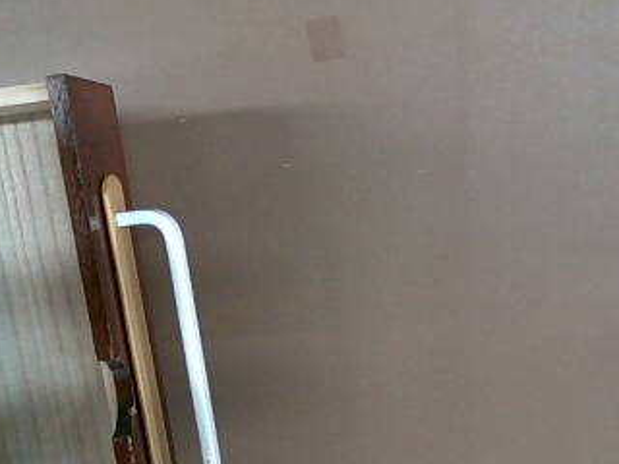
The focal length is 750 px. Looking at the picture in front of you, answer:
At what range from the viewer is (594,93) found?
51.5 centimetres

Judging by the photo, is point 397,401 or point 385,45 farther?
point 397,401

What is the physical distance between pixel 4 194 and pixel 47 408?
0.122 metres

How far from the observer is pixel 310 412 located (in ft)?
1.848

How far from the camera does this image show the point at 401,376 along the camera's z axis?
0.554 meters

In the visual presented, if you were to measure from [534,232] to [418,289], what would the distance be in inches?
3.64

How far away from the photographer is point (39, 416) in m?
0.429

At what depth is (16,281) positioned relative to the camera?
418 mm

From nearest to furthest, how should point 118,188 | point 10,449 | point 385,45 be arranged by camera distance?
point 118,188 < point 10,449 < point 385,45

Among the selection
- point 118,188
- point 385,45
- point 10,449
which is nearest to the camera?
point 118,188

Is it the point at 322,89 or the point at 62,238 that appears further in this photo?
the point at 322,89

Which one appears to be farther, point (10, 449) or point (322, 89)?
point (322, 89)

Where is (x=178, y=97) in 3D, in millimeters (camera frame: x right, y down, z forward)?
(-91, -95, 535)

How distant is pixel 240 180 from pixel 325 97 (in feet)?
0.277

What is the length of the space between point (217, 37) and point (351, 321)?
0.224 m

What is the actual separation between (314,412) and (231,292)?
110mm

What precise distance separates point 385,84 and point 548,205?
0.145 metres

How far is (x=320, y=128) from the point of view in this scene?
1.745ft

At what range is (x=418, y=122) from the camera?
526 mm

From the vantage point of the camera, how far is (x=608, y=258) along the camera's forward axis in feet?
1.743

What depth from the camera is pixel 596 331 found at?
539mm

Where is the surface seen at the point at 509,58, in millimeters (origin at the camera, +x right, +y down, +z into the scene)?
(139, -120, 515)

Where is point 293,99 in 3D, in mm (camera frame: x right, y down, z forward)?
(-11, -93, 530)
